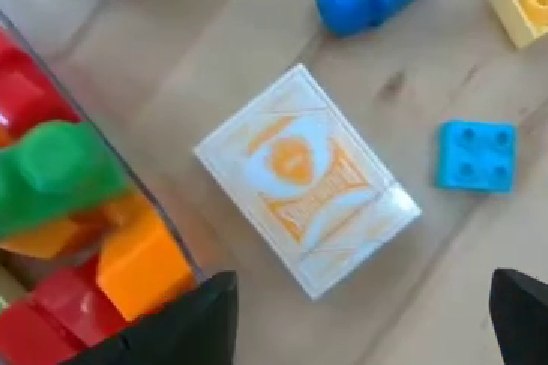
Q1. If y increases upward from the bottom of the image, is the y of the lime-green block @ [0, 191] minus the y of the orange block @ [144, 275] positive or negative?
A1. positive

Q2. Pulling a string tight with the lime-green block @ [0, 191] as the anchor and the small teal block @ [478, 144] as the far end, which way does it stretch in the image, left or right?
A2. right

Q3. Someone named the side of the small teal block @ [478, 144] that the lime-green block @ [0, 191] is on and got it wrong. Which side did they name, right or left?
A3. right

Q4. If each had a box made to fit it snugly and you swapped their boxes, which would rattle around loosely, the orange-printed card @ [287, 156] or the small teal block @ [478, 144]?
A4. the small teal block

